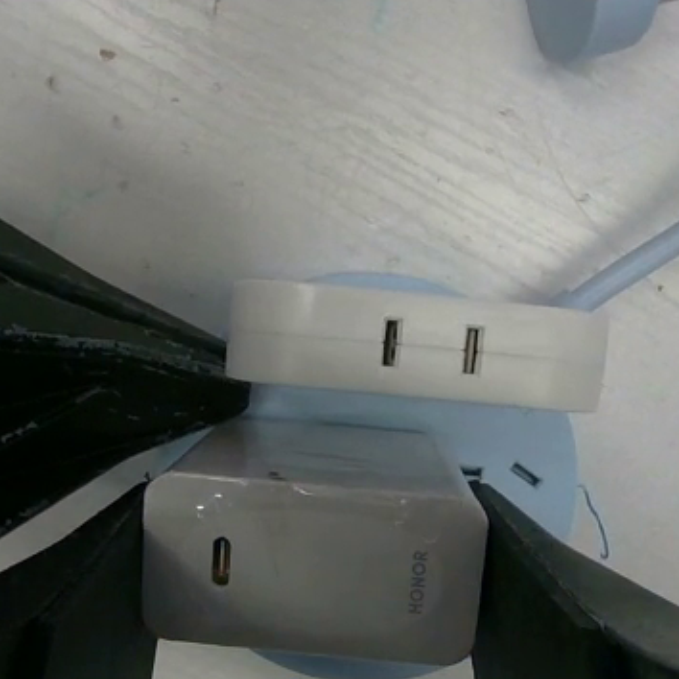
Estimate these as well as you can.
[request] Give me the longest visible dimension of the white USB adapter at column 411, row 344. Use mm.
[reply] 61 mm
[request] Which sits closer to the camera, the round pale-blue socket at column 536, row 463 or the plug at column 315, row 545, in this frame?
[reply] the plug
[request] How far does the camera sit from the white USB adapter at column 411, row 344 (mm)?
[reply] 116 mm
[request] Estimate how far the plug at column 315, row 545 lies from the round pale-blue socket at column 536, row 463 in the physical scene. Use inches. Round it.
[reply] 3 in
